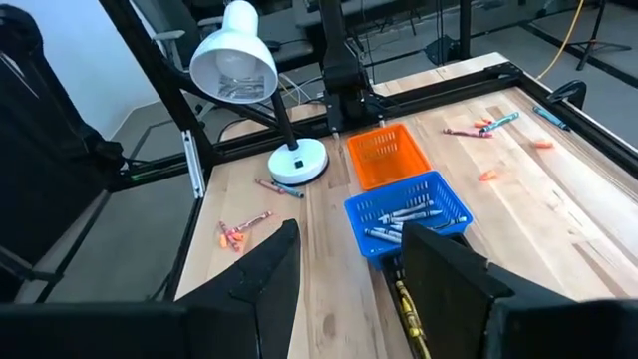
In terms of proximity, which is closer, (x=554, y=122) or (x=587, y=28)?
(x=554, y=122)

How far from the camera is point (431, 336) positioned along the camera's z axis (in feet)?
0.27

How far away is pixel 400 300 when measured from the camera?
1.346ft

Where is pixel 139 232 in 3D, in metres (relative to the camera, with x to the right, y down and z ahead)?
(-1.146, 0.330, 1.975)

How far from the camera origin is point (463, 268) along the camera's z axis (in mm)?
71

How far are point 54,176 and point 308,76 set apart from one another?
190.7 cm

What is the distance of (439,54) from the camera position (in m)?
2.70

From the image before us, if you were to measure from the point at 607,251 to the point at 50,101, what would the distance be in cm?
102.2

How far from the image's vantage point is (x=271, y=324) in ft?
0.22

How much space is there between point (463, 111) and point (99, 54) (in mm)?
3187

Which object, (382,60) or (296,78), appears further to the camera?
(382,60)

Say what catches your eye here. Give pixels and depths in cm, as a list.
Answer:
- white lamp (298, 161): 65.8 cm

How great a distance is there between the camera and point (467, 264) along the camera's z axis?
0.07m

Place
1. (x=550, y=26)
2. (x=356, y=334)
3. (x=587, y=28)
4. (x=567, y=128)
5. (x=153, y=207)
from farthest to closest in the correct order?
(x=550, y=26), (x=587, y=28), (x=153, y=207), (x=567, y=128), (x=356, y=334)

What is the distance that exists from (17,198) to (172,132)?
1.27 m

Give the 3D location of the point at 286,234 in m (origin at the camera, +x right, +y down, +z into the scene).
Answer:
(-0.011, 0.016, 0.091)

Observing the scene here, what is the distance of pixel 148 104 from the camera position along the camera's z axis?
136.55 inches

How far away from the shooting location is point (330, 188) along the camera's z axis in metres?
0.62
